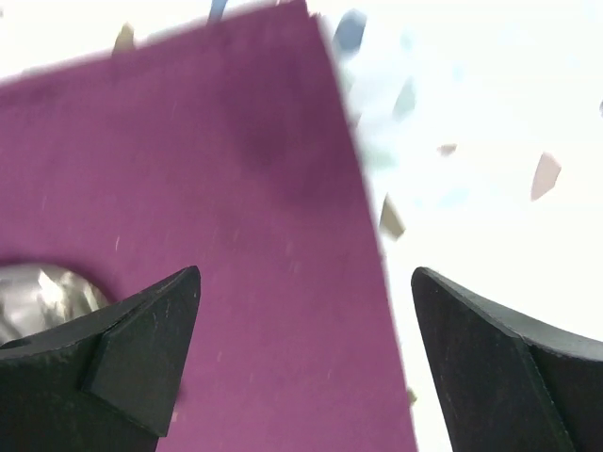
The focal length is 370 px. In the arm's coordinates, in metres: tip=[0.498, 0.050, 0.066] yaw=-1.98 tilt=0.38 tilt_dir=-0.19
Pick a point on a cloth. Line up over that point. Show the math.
Cloth: pixel (195, 148)
Where the gripper would land: (315, 216)
Error right in the image ≈ -0.059 m
Error up in the image ≈ 0.035 m
Image right, in the arm's axes = (cos(yaw), sin(yaw)) = (cos(-1.98), sin(-1.98)) = (-0.398, -0.917)
Image up, in the arm's axes = (-sin(yaw), cos(yaw)) = (0.917, -0.398)
Move = error right × image right + error up × image up = -0.059 × (-0.398, -0.917) + 0.035 × (0.917, -0.398) = (0.056, 0.040) m
New position = tip + move = (0.498, 0.050) + (0.056, 0.040) = (0.554, 0.090) m
Distance to move = √(0.056² + 0.040²) = 0.069 m
Lined up before moving (within 0.02 m)? 0.069 ≥ 0.02, so no
